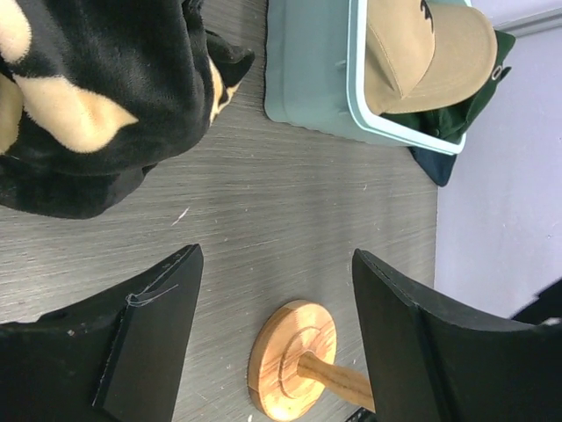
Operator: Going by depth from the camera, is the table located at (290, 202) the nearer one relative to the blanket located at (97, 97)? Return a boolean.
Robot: false
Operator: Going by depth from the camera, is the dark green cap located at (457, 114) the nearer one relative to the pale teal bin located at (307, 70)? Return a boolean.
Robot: false
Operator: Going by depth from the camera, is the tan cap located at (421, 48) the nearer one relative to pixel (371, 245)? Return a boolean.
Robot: true
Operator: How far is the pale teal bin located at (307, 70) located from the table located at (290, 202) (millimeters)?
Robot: 167mm
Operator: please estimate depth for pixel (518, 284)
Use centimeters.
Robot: 76.5cm
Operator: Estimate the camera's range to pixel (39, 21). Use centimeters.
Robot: 15.3cm
